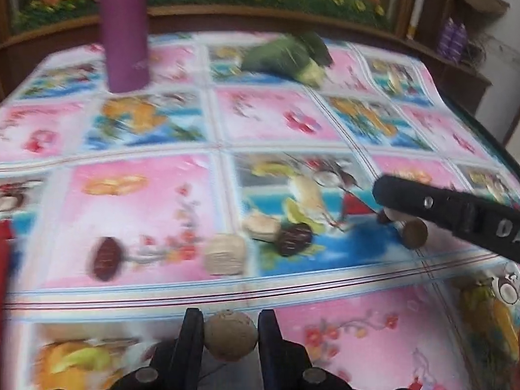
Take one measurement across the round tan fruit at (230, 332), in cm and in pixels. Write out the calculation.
True size ~ 2.2 cm
Endpoints: (230, 310), (230, 362)
Size in the image = 362 - 310 = 52 px
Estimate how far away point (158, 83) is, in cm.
37.0
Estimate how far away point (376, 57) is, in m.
0.467
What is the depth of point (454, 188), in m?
0.276
